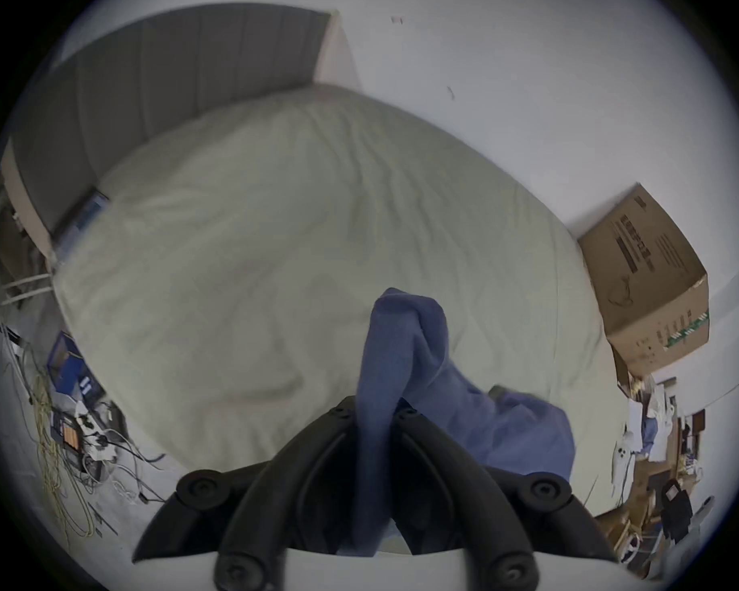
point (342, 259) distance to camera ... 29 cm
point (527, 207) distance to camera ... 66 cm
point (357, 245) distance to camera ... 31 cm
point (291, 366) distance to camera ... 21 cm
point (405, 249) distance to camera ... 34 cm
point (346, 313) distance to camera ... 26 cm
